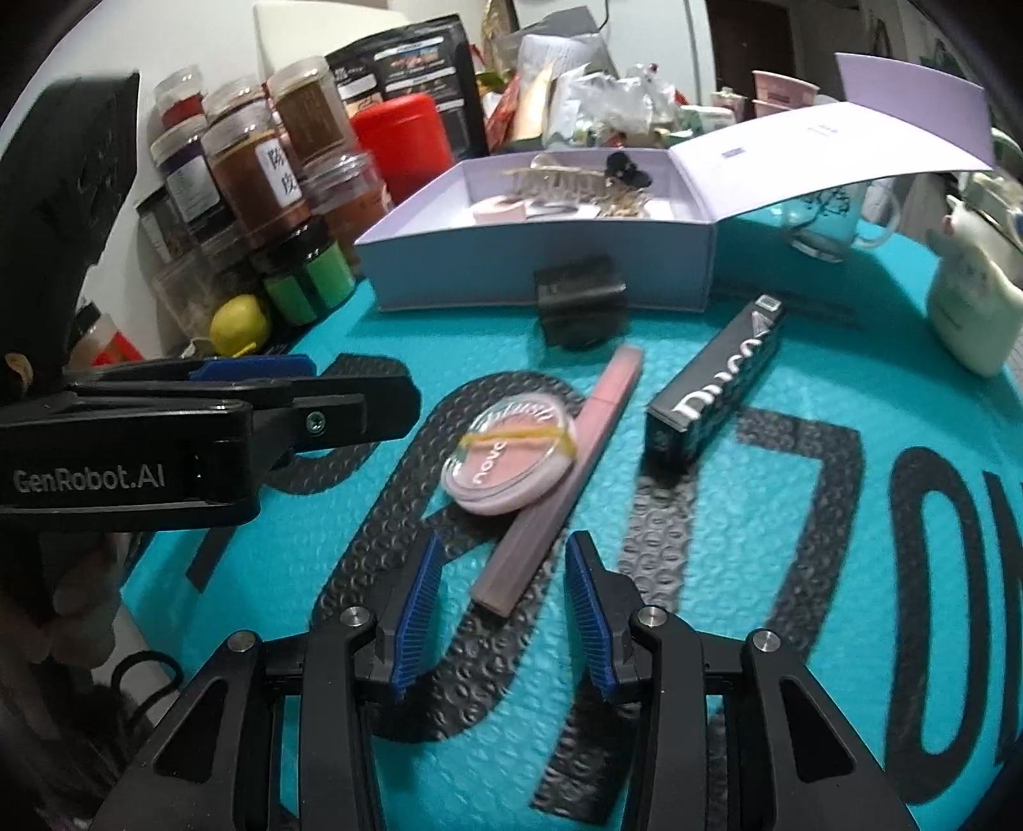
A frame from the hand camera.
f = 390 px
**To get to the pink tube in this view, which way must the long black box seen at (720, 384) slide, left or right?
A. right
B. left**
B

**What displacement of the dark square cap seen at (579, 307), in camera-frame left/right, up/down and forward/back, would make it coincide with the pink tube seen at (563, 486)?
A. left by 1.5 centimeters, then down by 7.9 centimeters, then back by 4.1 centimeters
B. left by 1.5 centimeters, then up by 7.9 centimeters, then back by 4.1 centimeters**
A

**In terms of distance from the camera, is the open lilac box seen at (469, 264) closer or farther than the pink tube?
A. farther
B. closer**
A

